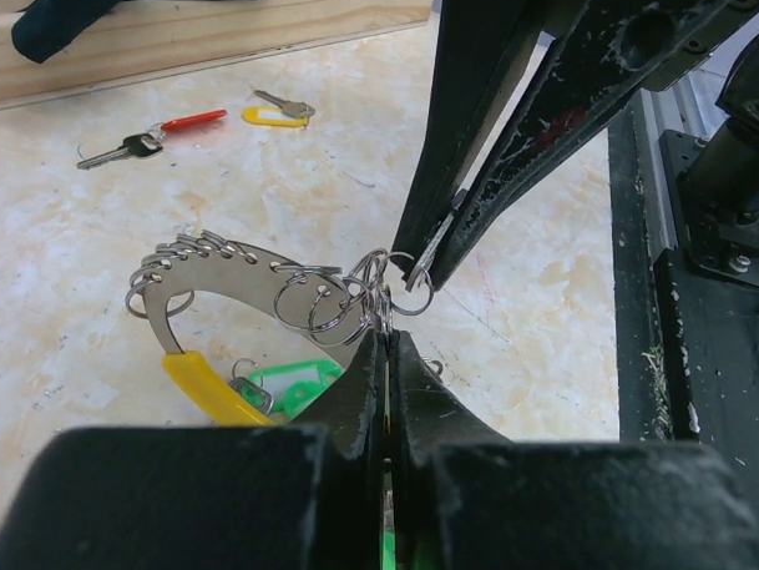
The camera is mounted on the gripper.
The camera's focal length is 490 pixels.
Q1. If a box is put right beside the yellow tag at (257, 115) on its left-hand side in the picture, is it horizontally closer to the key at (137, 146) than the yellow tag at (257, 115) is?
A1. yes

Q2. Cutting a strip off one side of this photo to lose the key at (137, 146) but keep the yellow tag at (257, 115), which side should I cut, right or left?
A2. left

